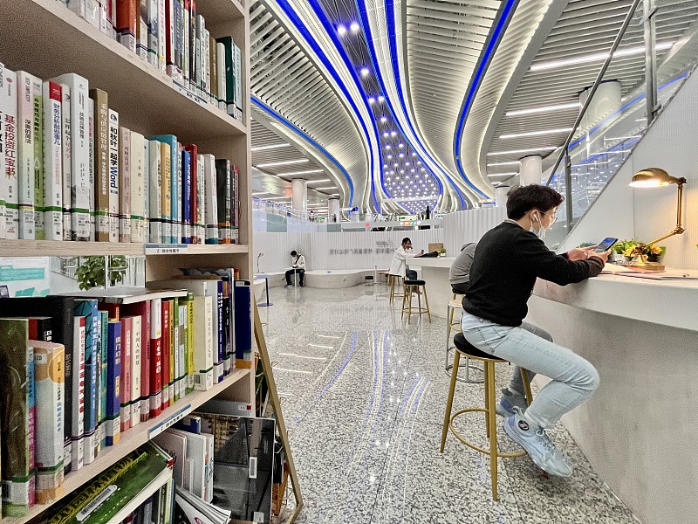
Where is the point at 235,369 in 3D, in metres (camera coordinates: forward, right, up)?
(1.28, -0.42, -0.40)

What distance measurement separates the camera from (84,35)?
2.38 ft

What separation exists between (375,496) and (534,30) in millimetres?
6250

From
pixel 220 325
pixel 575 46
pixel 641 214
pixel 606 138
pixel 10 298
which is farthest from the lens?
pixel 575 46

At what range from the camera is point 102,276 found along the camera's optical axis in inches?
73.1

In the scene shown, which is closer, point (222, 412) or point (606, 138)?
point (222, 412)

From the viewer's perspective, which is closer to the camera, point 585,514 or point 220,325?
point 220,325

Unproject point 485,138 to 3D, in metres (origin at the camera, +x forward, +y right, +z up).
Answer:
(9.67, 3.82, 3.45)

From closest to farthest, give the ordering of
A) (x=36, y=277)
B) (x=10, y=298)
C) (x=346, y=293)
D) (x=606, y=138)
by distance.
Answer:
(x=10, y=298) < (x=36, y=277) < (x=606, y=138) < (x=346, y=293)

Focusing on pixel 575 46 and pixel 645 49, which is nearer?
pixel 645 49

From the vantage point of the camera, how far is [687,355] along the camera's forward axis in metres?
1.27

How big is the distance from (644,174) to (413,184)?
2150cm

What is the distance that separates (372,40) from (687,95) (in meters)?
5.78

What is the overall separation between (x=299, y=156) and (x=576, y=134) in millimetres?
11223

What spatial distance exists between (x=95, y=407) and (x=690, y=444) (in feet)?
6.23

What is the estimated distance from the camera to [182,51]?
1014mm

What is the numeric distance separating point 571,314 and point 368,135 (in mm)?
11789

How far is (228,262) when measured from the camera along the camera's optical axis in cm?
135

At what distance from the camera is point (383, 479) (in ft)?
5.98

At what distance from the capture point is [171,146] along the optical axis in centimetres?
99

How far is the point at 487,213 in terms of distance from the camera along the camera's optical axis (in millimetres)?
7125

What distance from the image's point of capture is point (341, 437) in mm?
2227

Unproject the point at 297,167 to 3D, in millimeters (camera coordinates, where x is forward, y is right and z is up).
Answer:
(15312, -2299, 4192)
